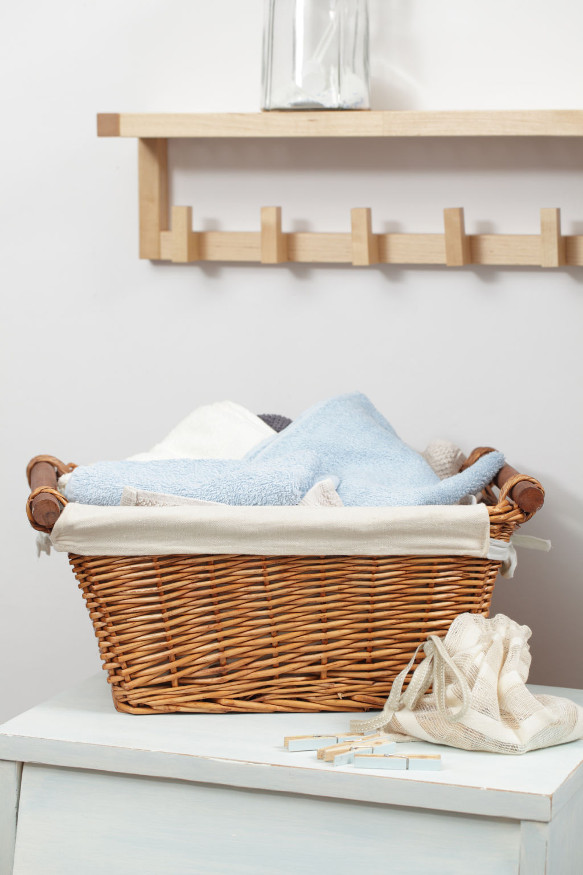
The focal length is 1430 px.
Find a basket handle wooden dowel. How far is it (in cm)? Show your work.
Position in the image: (516, 490)
Edge pixels: (472, 452), (542, 506)
Span in pixels = √((542 − 472)² + (506 − 452)²) = 88 px
Physical span ≈ 7.1 cm
Distance = focal length × physical span / span in pixels = 1430 × 7.1 / 88 = 115.4 cm
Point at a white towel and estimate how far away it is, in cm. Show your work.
Position in the image: (206, 436)
Edge pixels: (60, 478), (262, 420)
Span in pixels = √((262 − 60)² + (478 − 420)²) = 210 px
Physical span ≈ 20.8 cm
Distance = focal length × physical span / span in pixels = 1430 × 20.8 / 210 = 141.6 cm
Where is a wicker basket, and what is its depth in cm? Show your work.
Position in the image: (272, 616)
Edge pixels: (94, 626), (488, 598)
Span in pixels = √((488 − 94)² + (626 − 598)²) = 395 px
Physical span ≈ 32.3 cm
Distance = focal length × physical span / span in pixels = 1430 × 32.3 / 395 = 116.9 cm
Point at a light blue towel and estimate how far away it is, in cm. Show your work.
Position in the image: (300, 466)
Edge pixels: (69, 481), (503, 456)
Span in pixels = √((503 − 69)² + (481 − 456)²) = 435 px
Physical span ≈ 37.6 cm
Distance = focal length × physical span / span in pixels = 1430 × 37.6 / 435 = 123.6 cm
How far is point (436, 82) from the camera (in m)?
1.52
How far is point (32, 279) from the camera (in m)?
1.69
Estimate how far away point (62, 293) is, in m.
1.68
